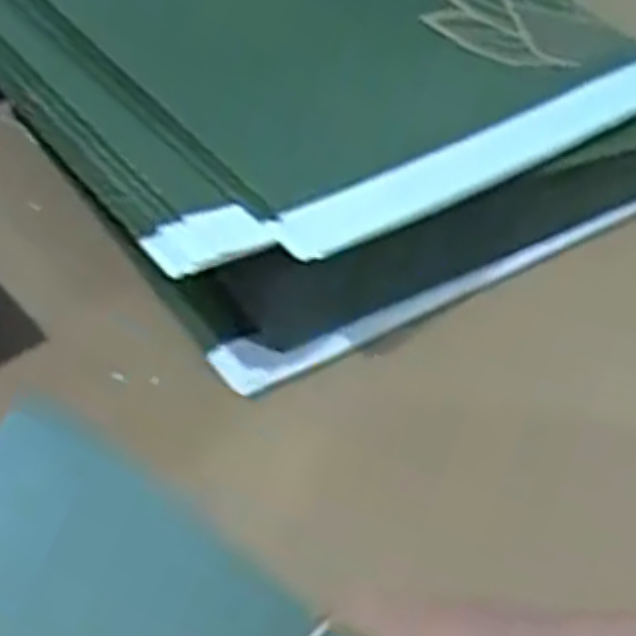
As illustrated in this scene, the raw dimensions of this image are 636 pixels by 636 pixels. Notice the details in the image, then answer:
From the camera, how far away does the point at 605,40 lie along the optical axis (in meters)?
0.780

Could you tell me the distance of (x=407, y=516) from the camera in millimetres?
673

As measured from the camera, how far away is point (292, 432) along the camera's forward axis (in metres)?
0.664

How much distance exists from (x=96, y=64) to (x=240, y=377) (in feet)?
0.627

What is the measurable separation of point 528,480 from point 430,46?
29.4 cm

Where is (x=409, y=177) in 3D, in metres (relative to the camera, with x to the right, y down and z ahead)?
(0.049, -0.075, 0.623)

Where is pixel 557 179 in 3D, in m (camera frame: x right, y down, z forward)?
(0.140, -0.080, 0.680)

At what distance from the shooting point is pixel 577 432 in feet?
2.066

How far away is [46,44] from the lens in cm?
64.7

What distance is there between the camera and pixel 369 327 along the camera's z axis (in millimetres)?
651

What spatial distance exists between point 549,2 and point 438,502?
1.120ft

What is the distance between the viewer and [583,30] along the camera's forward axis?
0.773 m

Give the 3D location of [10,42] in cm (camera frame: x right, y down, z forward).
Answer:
(-17.6, -15.7, 65.1)

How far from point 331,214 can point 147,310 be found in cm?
15.8

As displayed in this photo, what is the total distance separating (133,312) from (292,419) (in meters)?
0.120

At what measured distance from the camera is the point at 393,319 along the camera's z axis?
0.659 metres

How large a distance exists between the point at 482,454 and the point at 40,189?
339 mm

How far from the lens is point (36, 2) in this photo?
2.196 ft
